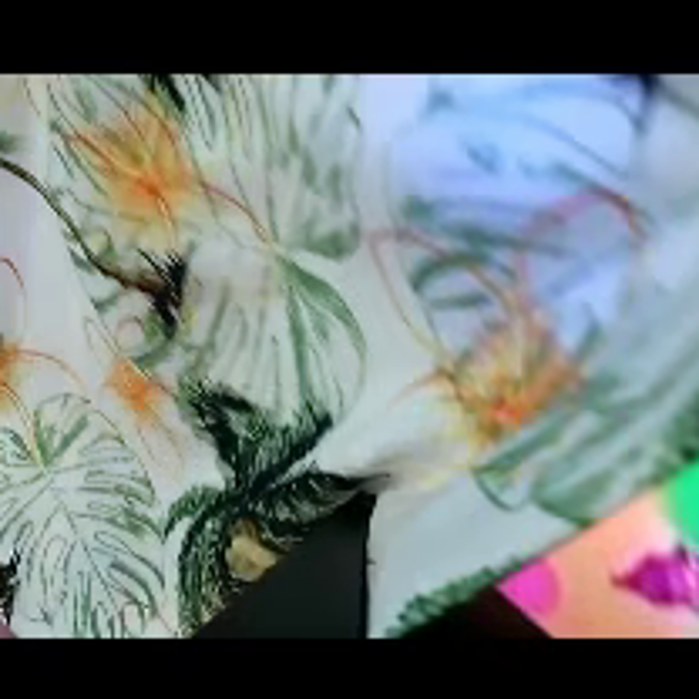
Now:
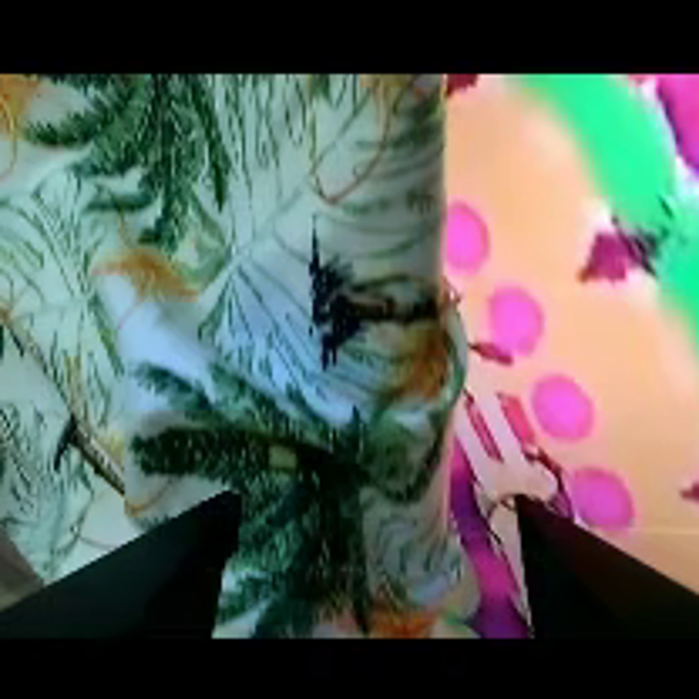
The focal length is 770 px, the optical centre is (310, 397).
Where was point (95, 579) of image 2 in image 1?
on the gripper
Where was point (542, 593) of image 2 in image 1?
on the gripper
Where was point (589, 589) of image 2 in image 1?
on the gripper
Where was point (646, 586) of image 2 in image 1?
on the gripper
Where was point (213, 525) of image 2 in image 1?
on the gripper
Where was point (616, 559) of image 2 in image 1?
on the gripper
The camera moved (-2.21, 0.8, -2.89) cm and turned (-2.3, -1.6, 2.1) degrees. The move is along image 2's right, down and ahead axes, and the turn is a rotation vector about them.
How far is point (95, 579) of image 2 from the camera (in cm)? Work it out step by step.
Match in image 1: it moves with the camera, so can't triangulate
Depth ≈ 12.1 cm
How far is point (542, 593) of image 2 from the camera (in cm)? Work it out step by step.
Match in image 1: it moves with the camera, so can't triangulate
Depth ≈ 14.6 cm
